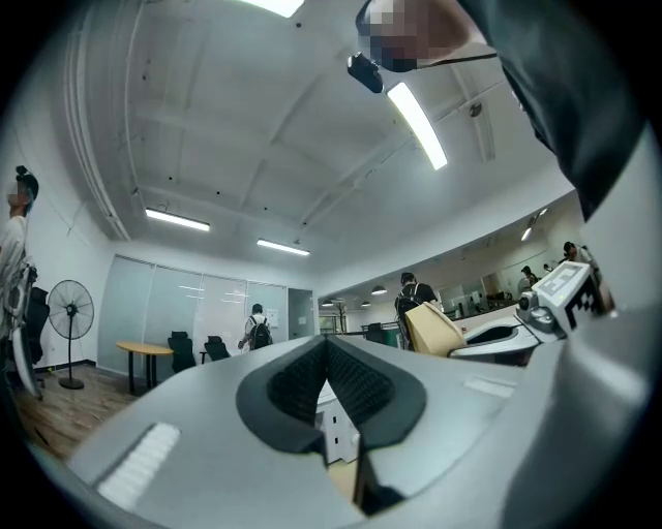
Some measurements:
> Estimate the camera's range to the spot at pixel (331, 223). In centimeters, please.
Looks like 405.2cm.
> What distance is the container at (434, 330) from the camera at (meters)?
Approximately 0.197m.
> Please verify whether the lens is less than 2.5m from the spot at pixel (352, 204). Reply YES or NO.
NO.
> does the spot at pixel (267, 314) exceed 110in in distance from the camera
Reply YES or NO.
YES.
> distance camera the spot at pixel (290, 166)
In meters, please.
Roughly 2.539m.
